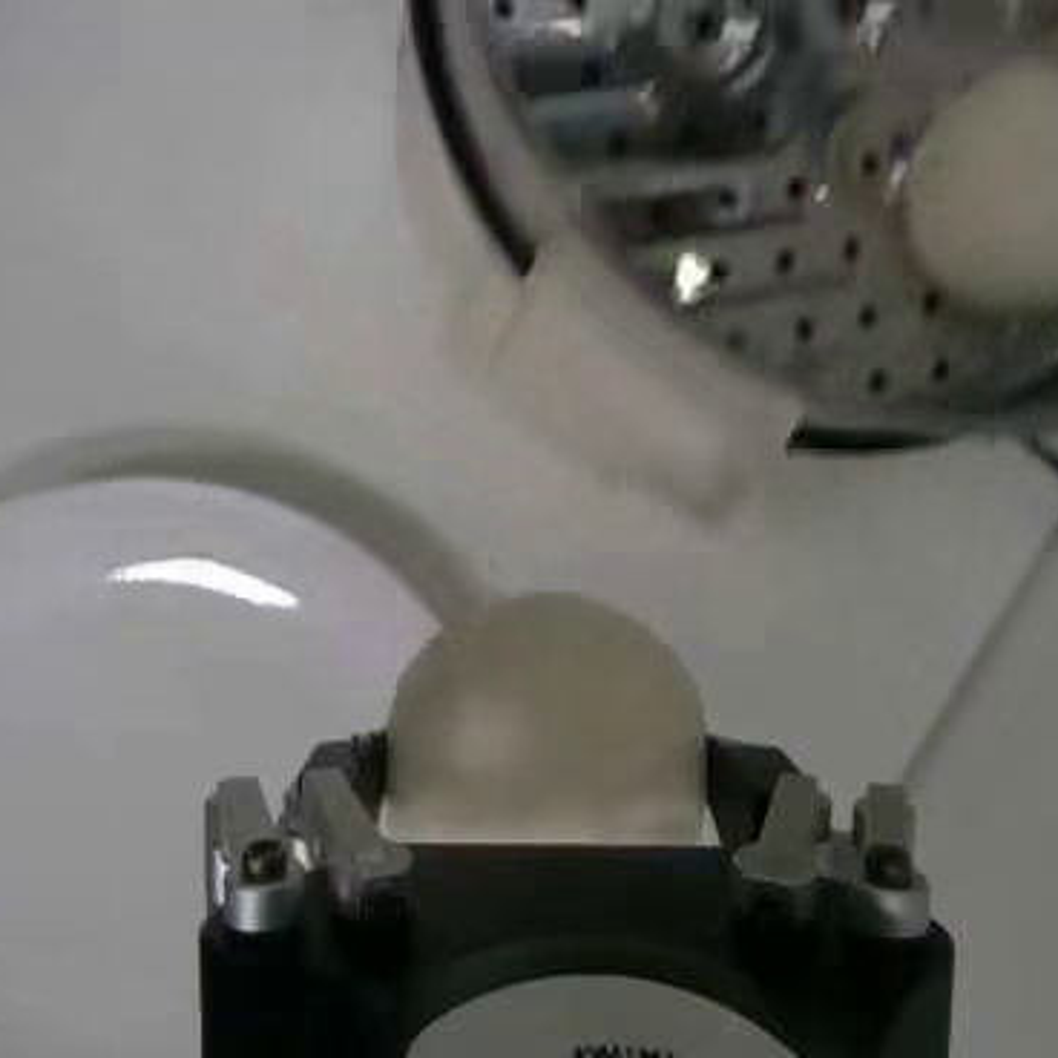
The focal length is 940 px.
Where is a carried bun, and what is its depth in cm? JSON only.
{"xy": [550, 720], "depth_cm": 21.3}
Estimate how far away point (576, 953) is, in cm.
13.0
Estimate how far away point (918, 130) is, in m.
0.32
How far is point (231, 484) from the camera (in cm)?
42.0
